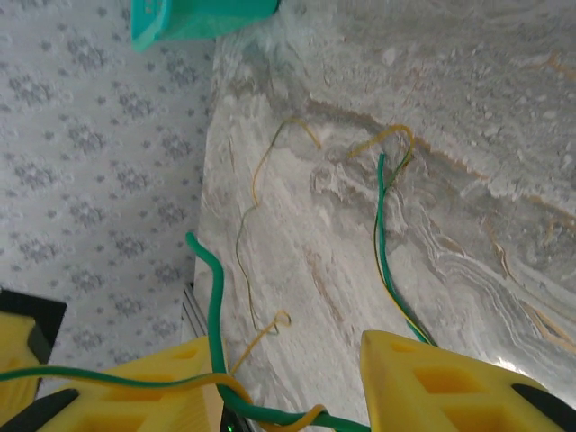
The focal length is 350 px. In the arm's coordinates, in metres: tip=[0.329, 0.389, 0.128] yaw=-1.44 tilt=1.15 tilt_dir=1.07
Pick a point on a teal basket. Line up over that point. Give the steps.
Teal basket: pixel (158, 20)
Where the gripper would land: (519, 313)
Gap right in the picture ≈ -0.188 m
Gap up in the picture ≈ 0.216 m
Picture right, in the arm's axes = (cos(yaw), sin(yaw)) = (cos(-1.44), sin(-1.44)) = (0.130, -0.991)
Picture up, in the arm's axes = (-sin(yaw), cos(yaw)) = (0.991, 0.130)
Move = gap right × picture right + gap up × picture up = -0.188 × (0.130, -0.991) + 0.216 × (0.991, 0.130) = (0.190, 0.214) m
Target = tip + move = (0.329, 0.389) + (0.190, 0.214) = (0.519, 0.603) m
Length of the move = √(0.190² + 0.214²) = 0.286 m
Lined up before moving (within 0.02 m)? 0.286 ≥ 0.02, so no
